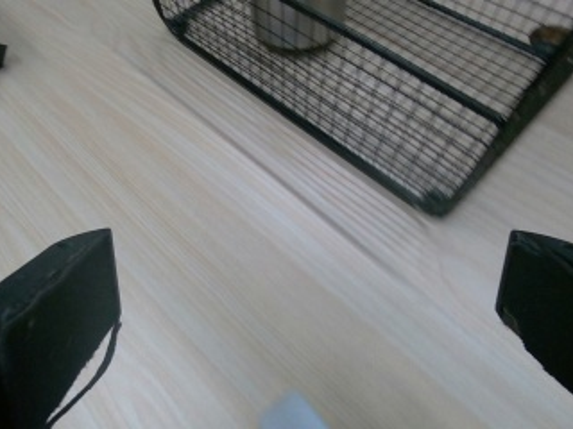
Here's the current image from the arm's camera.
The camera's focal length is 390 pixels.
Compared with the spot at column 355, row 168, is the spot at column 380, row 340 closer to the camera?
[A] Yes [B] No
A
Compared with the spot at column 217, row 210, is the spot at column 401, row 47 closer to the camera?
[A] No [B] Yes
A
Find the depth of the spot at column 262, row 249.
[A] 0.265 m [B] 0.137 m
A
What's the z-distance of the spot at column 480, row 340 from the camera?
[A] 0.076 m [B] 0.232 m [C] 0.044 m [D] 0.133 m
B
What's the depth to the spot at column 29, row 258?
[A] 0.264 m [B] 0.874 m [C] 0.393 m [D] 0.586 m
A
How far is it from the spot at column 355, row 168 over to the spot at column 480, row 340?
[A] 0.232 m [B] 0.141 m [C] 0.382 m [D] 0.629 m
B
